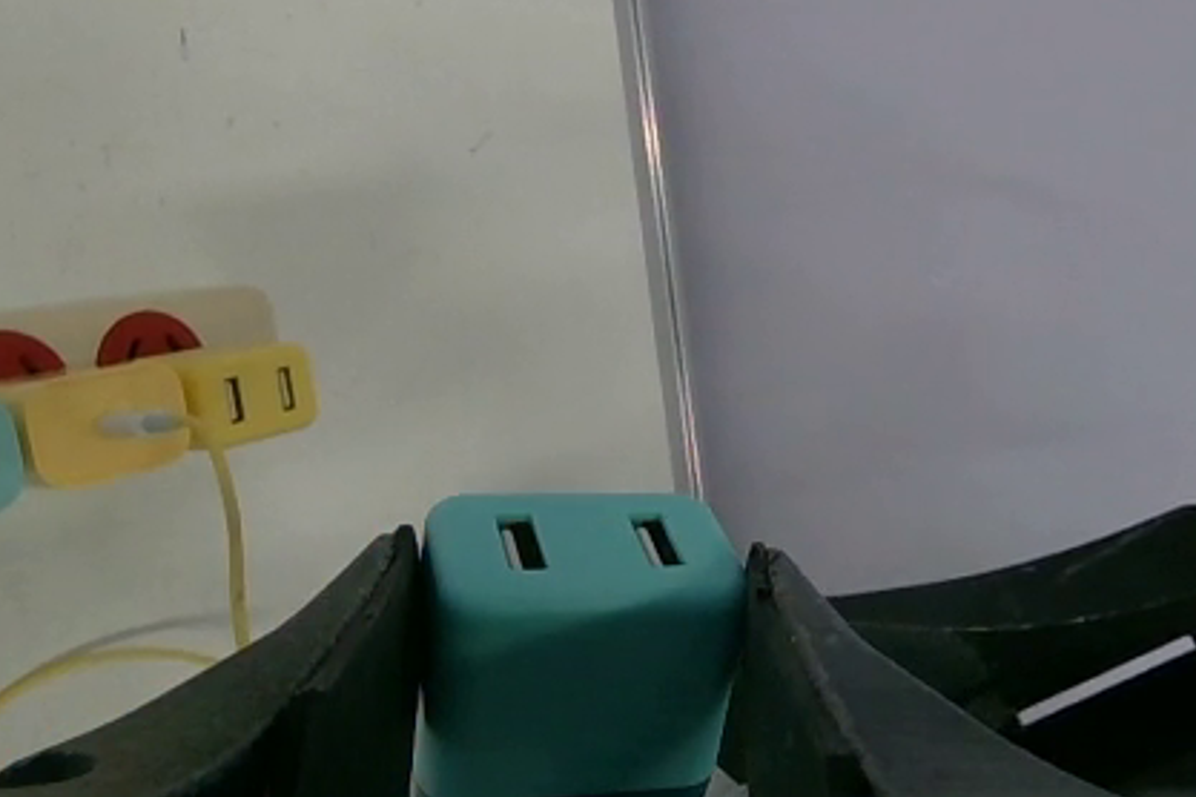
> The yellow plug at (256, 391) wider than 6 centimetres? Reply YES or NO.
NO
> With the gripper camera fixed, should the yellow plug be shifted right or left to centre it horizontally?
right
